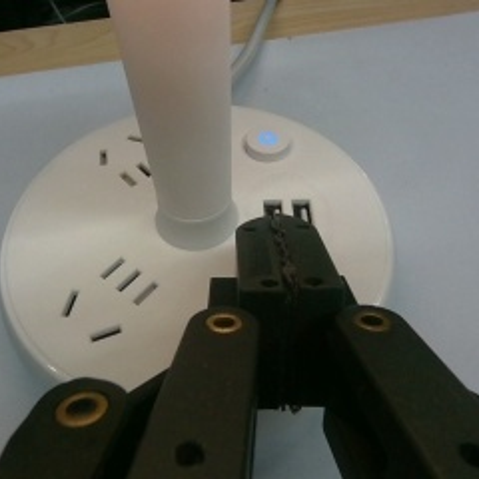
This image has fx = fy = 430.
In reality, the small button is 0.6 in wide.
